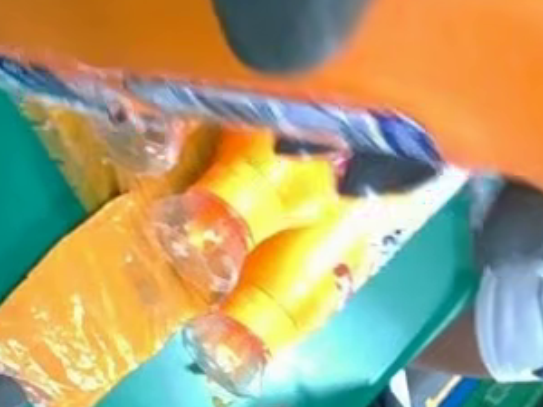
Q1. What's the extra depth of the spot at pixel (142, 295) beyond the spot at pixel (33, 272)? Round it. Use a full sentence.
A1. Measured from the camera, the spot at pixel (142, 295) sits behind the spot at pixel (33, 272) by 6 cm.

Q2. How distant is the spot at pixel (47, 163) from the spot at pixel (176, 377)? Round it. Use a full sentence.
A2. In the real scene, the spot at pixel (176, 377) and the spot at pixel (47, 163) are separated by 22 cm, point to point.

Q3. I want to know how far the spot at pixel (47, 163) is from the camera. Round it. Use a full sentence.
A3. The spot at pixel (47, 163) has a depth from the camera of 39 cm.

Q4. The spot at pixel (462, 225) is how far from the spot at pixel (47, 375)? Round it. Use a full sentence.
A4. The real-world distance between the spot at pixel (47, 375) and the spot at pixel (462, 225) is approximately 47 cm.

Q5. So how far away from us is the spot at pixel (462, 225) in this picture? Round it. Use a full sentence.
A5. The spot at pixel (462, 225) sits 79 cm from the camera.

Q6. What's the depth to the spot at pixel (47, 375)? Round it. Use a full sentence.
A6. The depth of the spot at pixel (47, 375) is 44 cm.

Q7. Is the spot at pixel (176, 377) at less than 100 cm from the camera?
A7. yep

